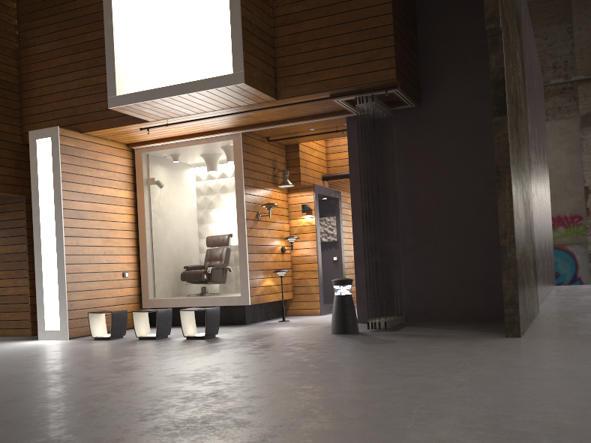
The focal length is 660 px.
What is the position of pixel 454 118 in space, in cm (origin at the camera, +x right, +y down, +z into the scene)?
(218, -141, 928)

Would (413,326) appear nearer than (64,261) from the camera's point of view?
Yes

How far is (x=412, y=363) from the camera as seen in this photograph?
17.9ft

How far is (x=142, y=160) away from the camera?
438 inches

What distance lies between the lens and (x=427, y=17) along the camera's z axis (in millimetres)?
9501

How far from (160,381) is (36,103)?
677 cm

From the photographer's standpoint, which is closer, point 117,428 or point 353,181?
point 117,428

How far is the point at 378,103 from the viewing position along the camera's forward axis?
870 centimetres

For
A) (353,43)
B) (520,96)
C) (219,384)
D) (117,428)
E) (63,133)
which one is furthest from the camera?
(63,133)

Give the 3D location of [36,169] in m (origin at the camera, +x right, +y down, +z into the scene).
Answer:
(-3.81, -0.76, 9.73)

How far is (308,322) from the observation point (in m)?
10.2

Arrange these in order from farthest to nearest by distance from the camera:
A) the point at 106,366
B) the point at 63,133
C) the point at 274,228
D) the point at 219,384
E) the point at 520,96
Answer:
the point at 274,228
the point at 63,133
the point at 520,96
the point at 106,366
the point at 219,384

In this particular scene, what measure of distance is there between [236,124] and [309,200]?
2.33 meters

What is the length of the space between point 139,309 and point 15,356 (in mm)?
3487

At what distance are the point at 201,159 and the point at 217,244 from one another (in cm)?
157

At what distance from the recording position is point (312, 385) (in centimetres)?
467

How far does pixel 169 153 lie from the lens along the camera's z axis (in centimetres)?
1130

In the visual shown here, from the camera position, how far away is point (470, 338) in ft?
23.2

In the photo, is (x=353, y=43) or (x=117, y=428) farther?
(x=353, y=43)

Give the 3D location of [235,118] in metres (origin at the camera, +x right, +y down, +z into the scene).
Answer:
(-0.88, -1.48, 9.71)

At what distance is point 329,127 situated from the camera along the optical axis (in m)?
10.6

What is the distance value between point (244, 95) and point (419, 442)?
616cm

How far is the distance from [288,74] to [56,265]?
4283 mm
